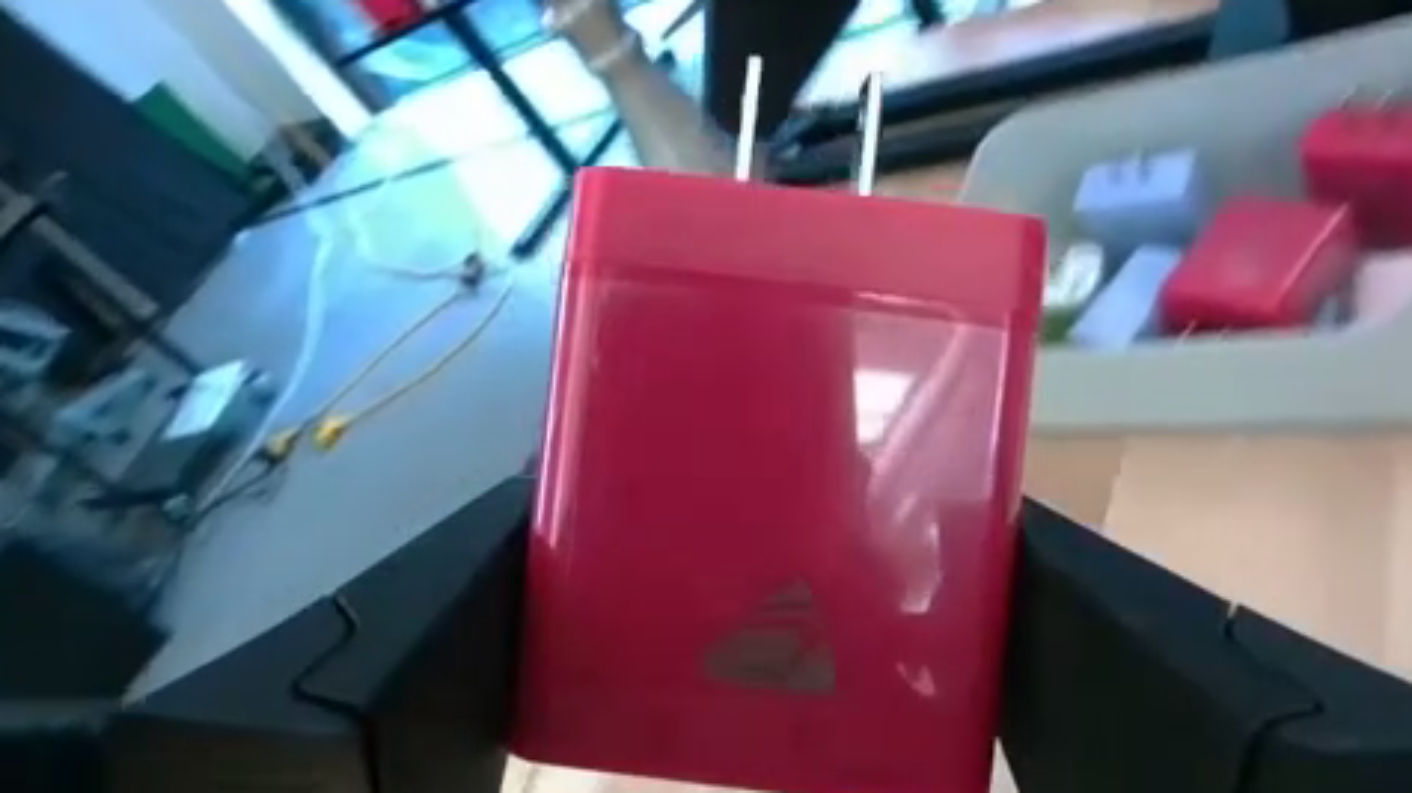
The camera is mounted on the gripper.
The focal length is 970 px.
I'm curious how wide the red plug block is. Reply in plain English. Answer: Just about 4.4 cm.
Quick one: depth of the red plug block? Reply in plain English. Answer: 8.8 cm or so.
